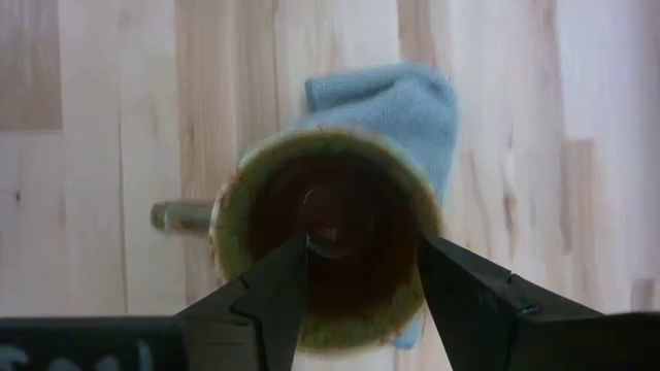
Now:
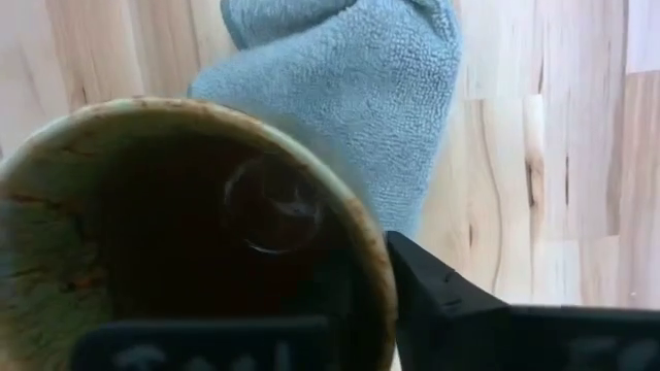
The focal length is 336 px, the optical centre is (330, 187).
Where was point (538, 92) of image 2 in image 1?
[509, 147]
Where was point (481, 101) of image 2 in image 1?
[471, 151]
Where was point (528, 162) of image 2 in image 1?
[506, 196]
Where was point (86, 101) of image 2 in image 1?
[192, 136]
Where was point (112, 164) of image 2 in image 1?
[271, 164]
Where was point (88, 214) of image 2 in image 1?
[251, 193]
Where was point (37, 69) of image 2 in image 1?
[161, 112]
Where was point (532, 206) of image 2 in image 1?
[510, 228]
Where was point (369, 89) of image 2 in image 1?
[401, 137]
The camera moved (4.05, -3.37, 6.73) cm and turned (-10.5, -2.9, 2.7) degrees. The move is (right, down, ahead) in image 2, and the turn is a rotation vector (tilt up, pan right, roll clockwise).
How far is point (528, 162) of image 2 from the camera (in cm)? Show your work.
Match in image 1: (506, 196)
Lens distortion: small
With the camera's turn undone = (506, 196) rotated by (10.5, 2.9, -2.7) degrees = (530, 124)
Parallax in y = 124 − 162 = -38 px
Pixels from centre = 124 − 187 = -63 px
Depth = (focal length × move down − pixels from centre × move ahead) ÷ parallax = (336 × (-3.37) − (-63) × 6.73) ÷ (-38) = (-1132.32 − (-423.99)) ÷ (-38) = -708.33 ÷ (-38) = 18.6 cm
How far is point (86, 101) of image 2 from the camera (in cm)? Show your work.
Match in image 1: (192, 136)
Lens distortion: small
With the camera's turn undone = (192, 136) rotated by (10.5, 2.9, -2.7) degrees = (202, 79)
Parallax in x = 202 − 86 = 116 px
Pixels from centre = 202 − 330 = -128 px
Depth = (focal length × move right − pixels from centre × move ahead) ÷ parallax = (336 × 4.05 − (-128) × 6.73) ÷ 116 = (1360.8 − (-861.44)) ÷ 116 = 2222.24 ÷ 116 = 19.2 cm
